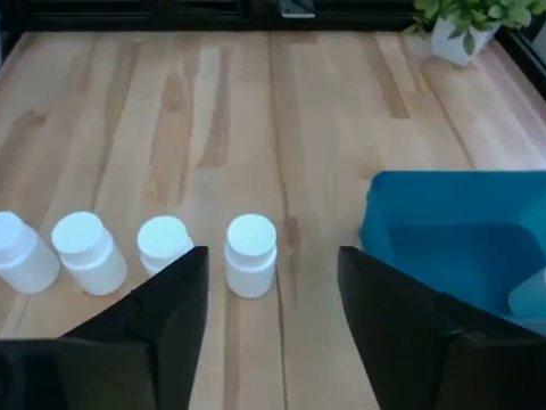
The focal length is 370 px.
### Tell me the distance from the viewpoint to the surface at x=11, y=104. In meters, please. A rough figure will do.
0.44

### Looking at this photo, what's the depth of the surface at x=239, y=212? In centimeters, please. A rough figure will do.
37

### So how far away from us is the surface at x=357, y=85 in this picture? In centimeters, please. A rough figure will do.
50

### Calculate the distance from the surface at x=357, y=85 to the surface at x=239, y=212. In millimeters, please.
259

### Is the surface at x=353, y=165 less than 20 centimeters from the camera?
nope

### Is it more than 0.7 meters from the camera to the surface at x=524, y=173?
nope

